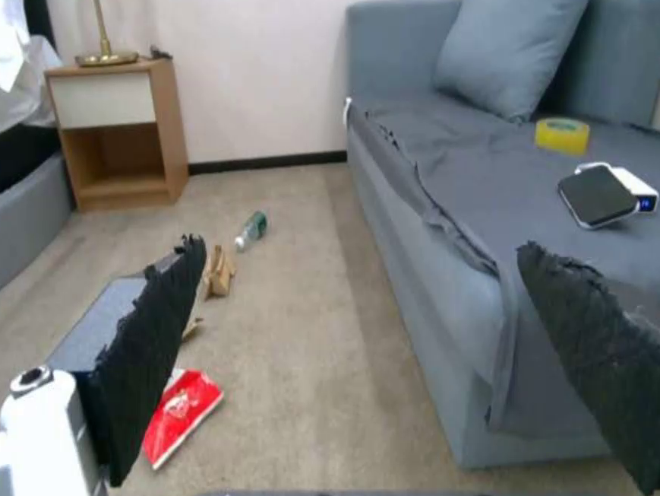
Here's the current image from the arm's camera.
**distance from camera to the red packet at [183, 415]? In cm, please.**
The depth is 72.8 centimeters.

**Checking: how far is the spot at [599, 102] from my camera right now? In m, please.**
1.094 meters.

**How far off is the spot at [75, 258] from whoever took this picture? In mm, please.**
That's 1283 millimeters.

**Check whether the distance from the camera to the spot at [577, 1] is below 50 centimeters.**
nope

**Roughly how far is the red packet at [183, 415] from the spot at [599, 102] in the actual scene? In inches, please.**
roughly 50.5 inches

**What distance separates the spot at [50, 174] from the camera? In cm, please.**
It's about 140.5 centimeters away.

